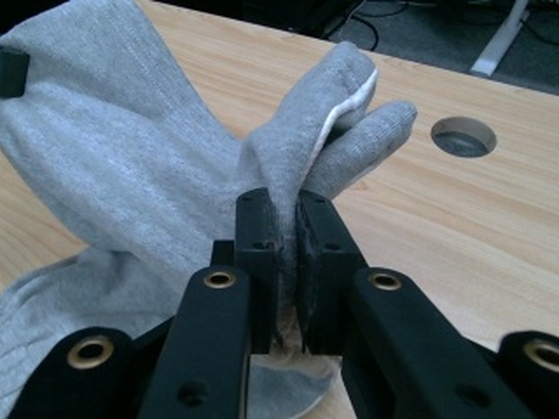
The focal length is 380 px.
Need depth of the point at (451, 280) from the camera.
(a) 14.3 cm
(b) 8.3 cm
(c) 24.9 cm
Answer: (c)
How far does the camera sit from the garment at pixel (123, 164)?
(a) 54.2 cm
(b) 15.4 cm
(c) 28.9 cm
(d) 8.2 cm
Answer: (b)
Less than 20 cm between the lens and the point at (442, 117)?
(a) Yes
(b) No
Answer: (b)
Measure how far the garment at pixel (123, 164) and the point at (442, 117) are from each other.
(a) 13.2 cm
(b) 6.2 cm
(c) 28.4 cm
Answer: (c)
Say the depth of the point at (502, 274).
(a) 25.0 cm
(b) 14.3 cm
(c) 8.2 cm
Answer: (a)
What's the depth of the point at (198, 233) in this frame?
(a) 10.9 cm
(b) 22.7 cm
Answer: (a)
